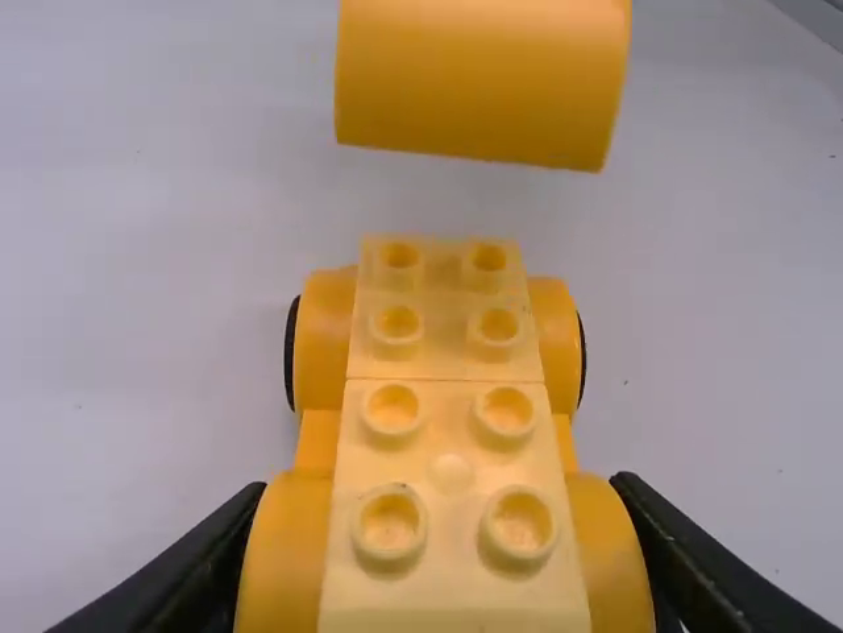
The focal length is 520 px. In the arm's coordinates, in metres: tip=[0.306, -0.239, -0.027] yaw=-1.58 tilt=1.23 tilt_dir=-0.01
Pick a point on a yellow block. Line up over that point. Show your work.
Yellow block: at (481, 79)
Where the gripper would land: (435, 508)
Gap right in the image: about 0.007 m
Gap up in the image: about 0.027 m
Image right, in the arm's axes = (cos(yaw), sin(yaw)) = (cos(-1.58), sin(-1.58)) = (-0.009, -1.000)
Image up, in the arm's axes = (-sin(yaw), cos(yaw)) = (1.000, -0.009)
Move = gap right * image right + gap up * image up = 0.007 * (-0.009, -1.000) + 0.027 * (1.000, -0.009) = (0.027, -0.007) m
Target = tip + move = (0.306, -0.239) + (0.027, -0.007) = (0.333, -0.246) m
Length of the move = sqrt(0.027^2 + (-0.007)^2) = 0.028 m
Already lined up (within 0.02 m)? 0.028 >= 0.02, so no
